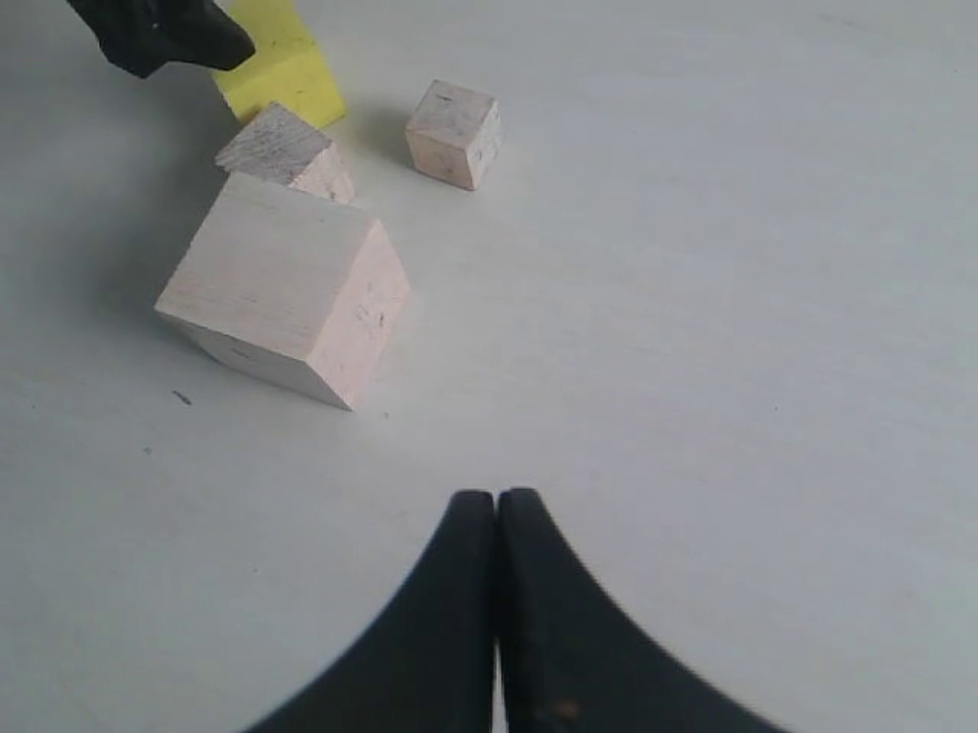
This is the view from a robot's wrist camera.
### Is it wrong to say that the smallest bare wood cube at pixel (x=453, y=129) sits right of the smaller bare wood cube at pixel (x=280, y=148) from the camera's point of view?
No

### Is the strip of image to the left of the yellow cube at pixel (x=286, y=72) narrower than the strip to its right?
Yes

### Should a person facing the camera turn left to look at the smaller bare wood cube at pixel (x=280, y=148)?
No

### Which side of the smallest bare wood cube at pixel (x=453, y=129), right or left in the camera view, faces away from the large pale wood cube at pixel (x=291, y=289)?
Right

